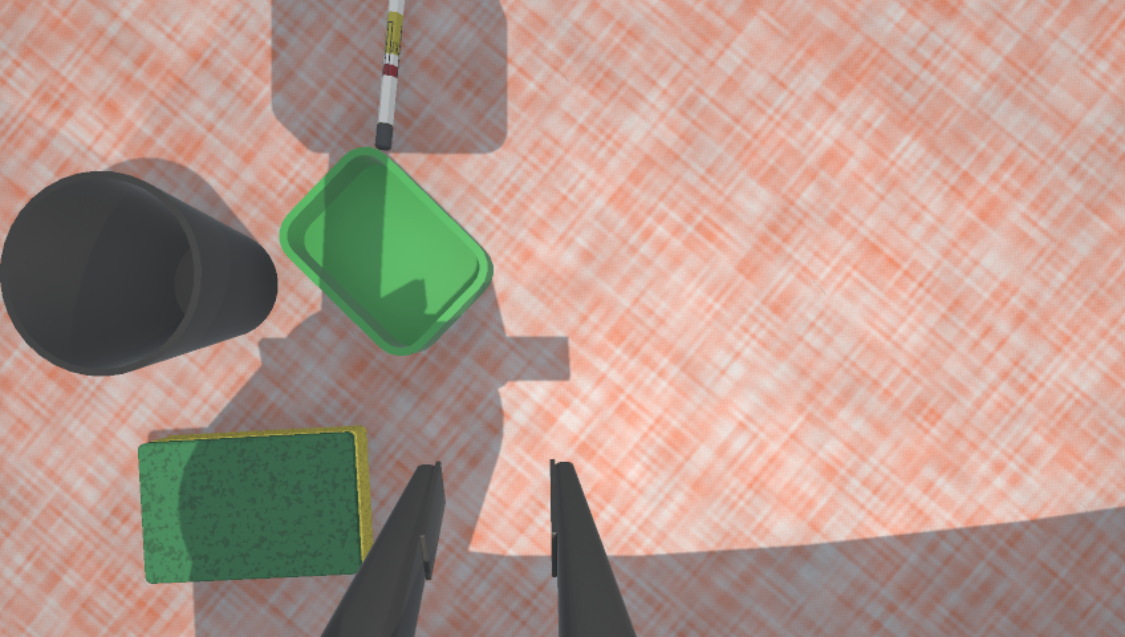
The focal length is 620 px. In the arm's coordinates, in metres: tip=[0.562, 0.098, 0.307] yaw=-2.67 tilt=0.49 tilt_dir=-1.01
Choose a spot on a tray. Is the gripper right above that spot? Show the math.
Tray: at (385, 252)
Where the gripper would land: (548, 375)
Error right in the image: about -0.085 m
Error up in the image: about 0.066 m
Image right, in the arm's axes = (cos(yaw), sin(yaw)) = (cos(-2.67), sin(-2.67)) = (-0.891, -0.454)
Image up, in the arm's axes = (-sin(yaw), cos(yaw)) = (0.454, -0.891)
Move = error right * image right + error up * image up = -0.085 * (-0.891, -0.454) + 0.066 * (0.454, -0.891) = (0.106, -0.020) m
Goal = tip + move = (0.562, 0.098) + (0.106, -0.020) = (0.668, 0.078) m
Length of the move = sqrt(0.106^2 + (-0.020)^2) = 0.108 m
Lined up (within 0.02 m)? 0.108 >= 0.02, so no
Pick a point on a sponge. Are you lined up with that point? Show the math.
Sponge: at (255, 504)
Where the gripper would land: (548, 375)
Error right in the image: about -0.147 m
Error up in the image: about -0.061 m
Image right, in the arm's axes = (cos(yaw), sin(yaw)) = (cos(-2.67), sin(-2.67)) = (-0.891, -0.454)
Image up, in the arm's axes = (-sin(yaw), cos(yaw)) = (0.454, -0.891)
Move = error right * image right + error up * image up = -0.147 * (-0.891, -0.454) + (-0.061) * (0.454, -0.891) = (0.103, 0.121) m
Goal = tip + move = (0.562, 0.098) + (0.103, 0.121) = (0.665, 0.219) m
Length of the move = sqrt(0.103^2 + 0.121^2) = 0.159 m
Lined up (within 0.02 m)? 0.159 >= 0.02, so no
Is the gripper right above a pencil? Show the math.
Pencil: at (389, 74)
Where the gripper would land: (548, 375)
Error right in the image: about -0.081 m
Error up in the image: about 0.159 m
Image right, in the arm's axes = (cos(yaw), sin(yaw)) = (cos(-2.67), sin(-2.67)) = (-0.891, -0.454)
Image up, in the arm's axes = (-sin(yaw), cos(yaw)) = (0.454, -0.891)
Move = error right * image right + error up * image up = -0.081 * (-0.891, -0.454) + 0.159 * (0.454, -0.891) = (0.144, -0.105) m
Goal = tip + move = (0.562, 0.098) + (0.144, -0.105) = (0.706, -0.007) m
Length of the move = sqrt(0.144^2 + (-0.105)^2) = 0.178 m
Lined up (within 0.02 m)? 0.178 >= 0.02, so no
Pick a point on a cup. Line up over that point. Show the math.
Cup: at (128, 275)
Where the gripper would land: (548, 375)
Error right in the image: about -0.204 m
Error up in the image: about 0.054 m
Image right, in the arm's axes = (cos(yaw), sin(yaw)) = (cos(-2.67), sin(-2.67)) = (-0.891, -0.454)
Image up, in the arm's axes = (-sin(yaw), cos(yaw)) = (0.454, -0.891)
Move = error right * image right + error up * image up = -0.204 * (-0.891, -0.454) + 0.054 * (0.454, -0.891) = (0.206, 0.045) m
Goal = tip + move = (0.562, 0.098) + (0.206, 0.045) = (0.768, 0.143) m
Length of the move = sqrt(0.206^2 + 0.045^2) = 0.211 m
Lined up already (within 0.02 m)? 0.211 >= 0.02, so no
